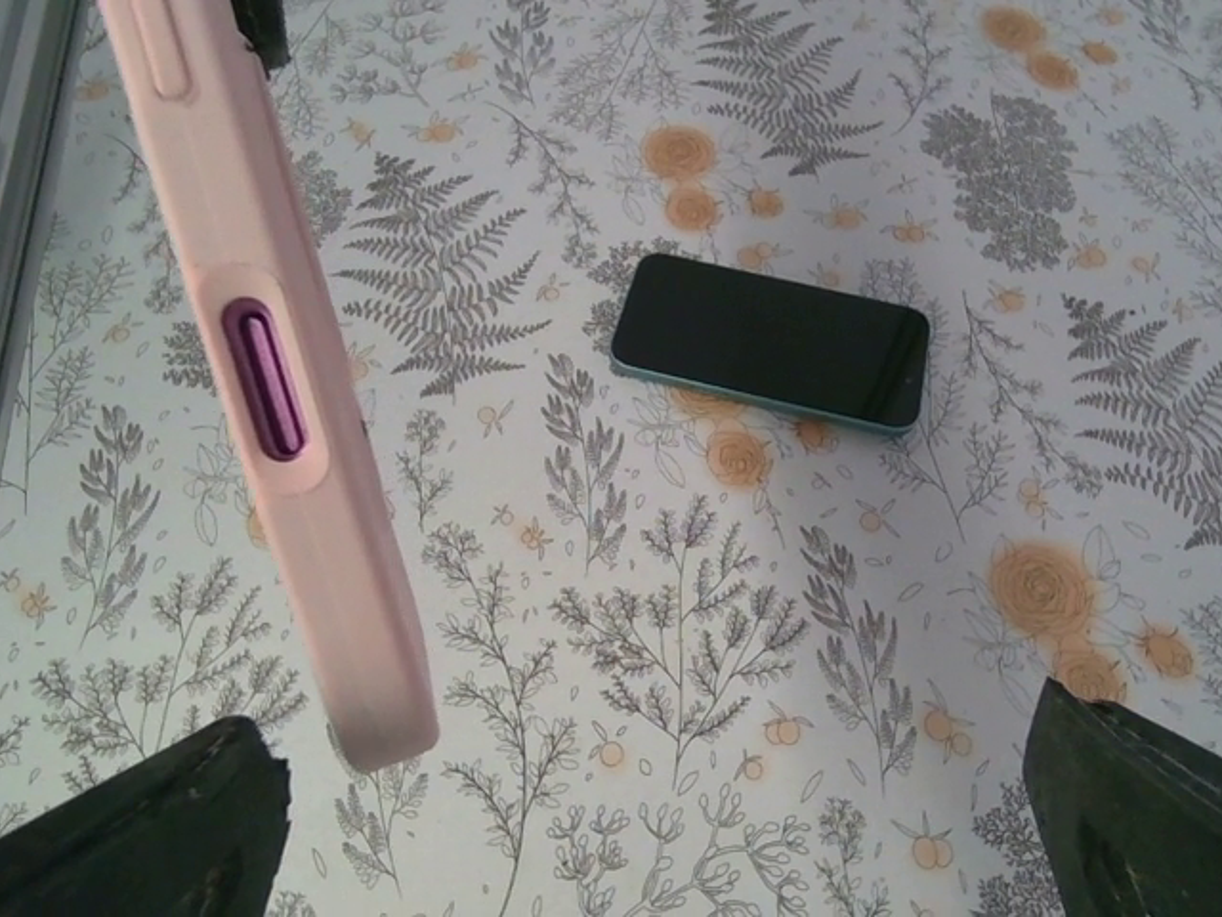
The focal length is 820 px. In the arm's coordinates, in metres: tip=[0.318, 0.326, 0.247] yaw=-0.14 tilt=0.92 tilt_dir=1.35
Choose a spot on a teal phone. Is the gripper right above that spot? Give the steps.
Teal phone: at (785, 344)
Going straight down, the gripper lands at: (613, 844)
Gap right in the image ≈ 0.074 m
Gap up in the image ≈ 0.216 m
Image right, in the arm's axes = (cos(yaw), sin(yaw)) = (cos(-0.14), sin(-0.14)) = (0.990, -0.140)
Image up, in the arm's axes = (-sin(yaw), cos(yaw)) = (0.140, 0.990)
Move = gap right × image right + gap up × image up = 0.074 × (0.990, -0.140) + 0.216 × (0.140, 0.990) = (0.103, 0.203) m
Goal = tip + move = (0.318, 0.326) + (0.103, 0.203) = (0.421, 0.529) m
Length of the move = √(0.103² + 0.203²) = 0.228 m
Lined up (within 0.02 m)? 0.228 ≥ 0.02, so no
